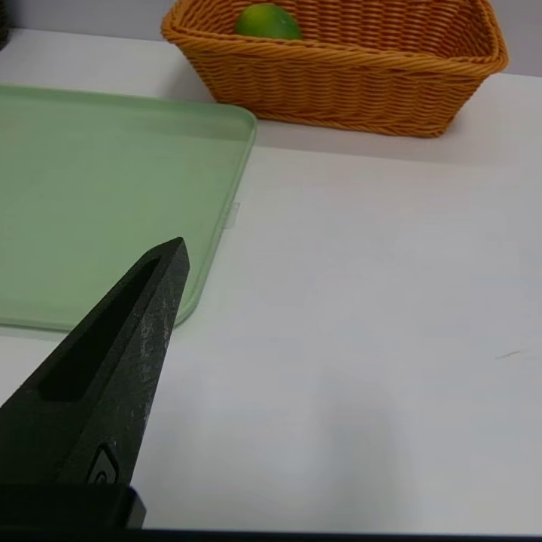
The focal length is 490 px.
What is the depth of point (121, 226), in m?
0.361
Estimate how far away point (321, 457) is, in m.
0.254
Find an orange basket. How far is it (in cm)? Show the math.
Location: (357, 91)
Endpoints: (193, 68), (503, 68)
Size in the image = 503 - 193 = 310 px
Real size: about 26.5 cm
Depth = focal length * real size / size in the image = 490 * 26.5 / 310 = 41.9 cm
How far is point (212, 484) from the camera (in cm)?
24.2
